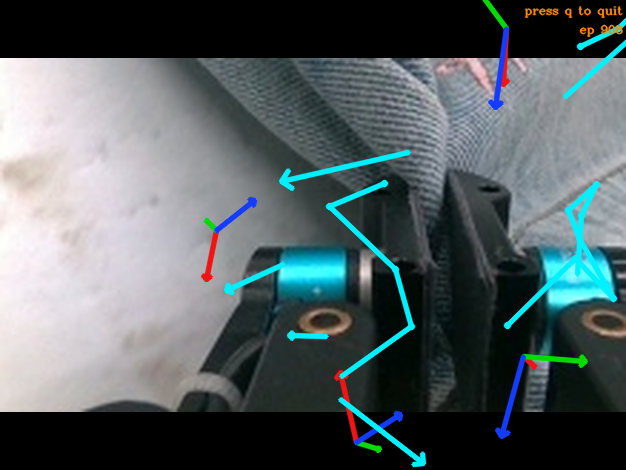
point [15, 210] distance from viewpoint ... 5 inches
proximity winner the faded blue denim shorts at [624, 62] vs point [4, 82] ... point [4, 82]
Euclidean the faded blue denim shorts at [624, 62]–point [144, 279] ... 7 inches
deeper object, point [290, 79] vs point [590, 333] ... point [290, 79]
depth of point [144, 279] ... 5 inches
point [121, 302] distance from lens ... 5 inches
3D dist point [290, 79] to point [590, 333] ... 3 inches
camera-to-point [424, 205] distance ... 4 inches
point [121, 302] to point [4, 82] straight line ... 2 inches
